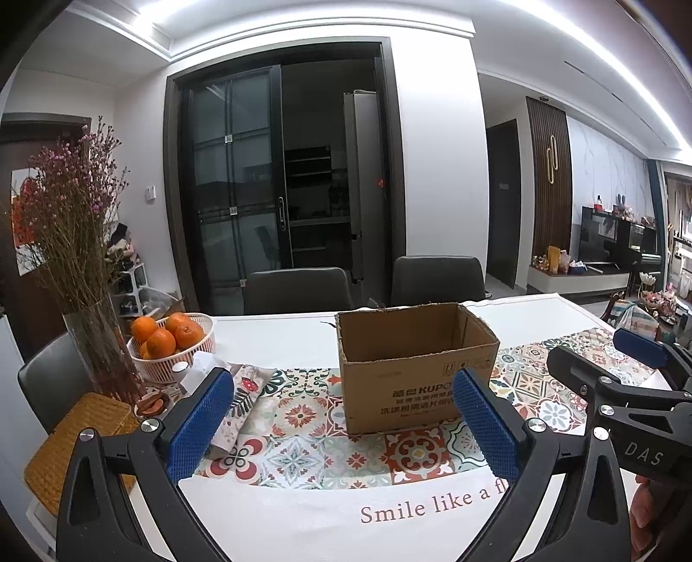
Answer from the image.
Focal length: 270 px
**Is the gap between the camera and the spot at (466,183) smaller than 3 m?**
yes

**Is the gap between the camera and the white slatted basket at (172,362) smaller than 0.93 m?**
yes

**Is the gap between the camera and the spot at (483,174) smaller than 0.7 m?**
no

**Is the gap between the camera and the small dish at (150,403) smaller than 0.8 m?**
yes

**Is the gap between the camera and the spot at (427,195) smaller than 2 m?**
yes

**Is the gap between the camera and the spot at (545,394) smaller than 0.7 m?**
yes

